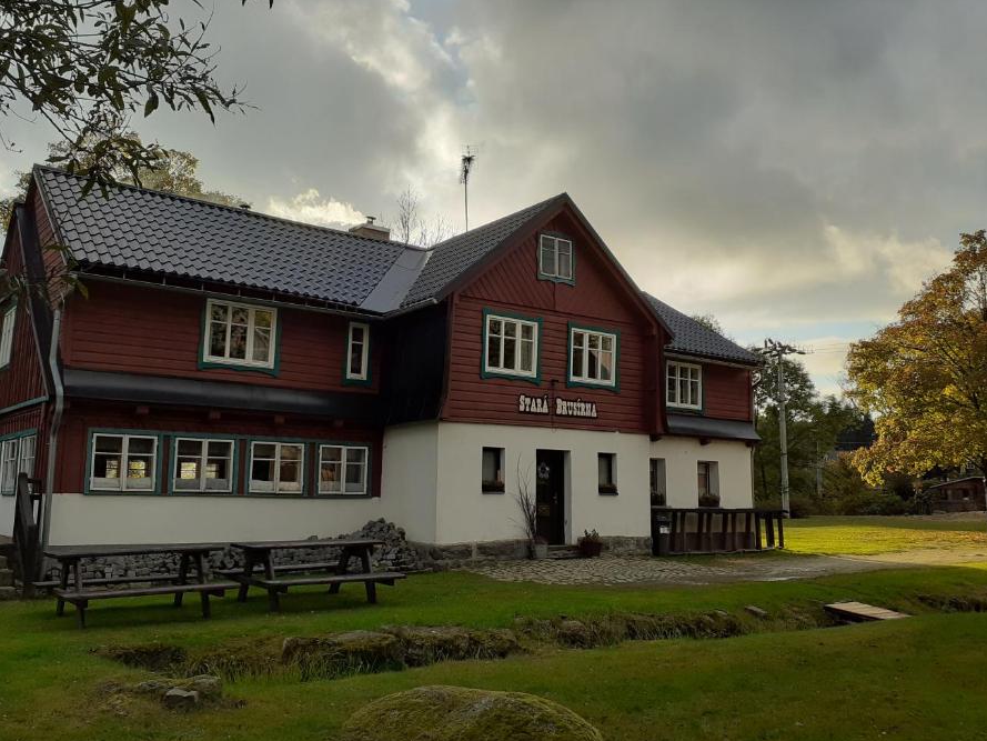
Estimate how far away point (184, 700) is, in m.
7.574
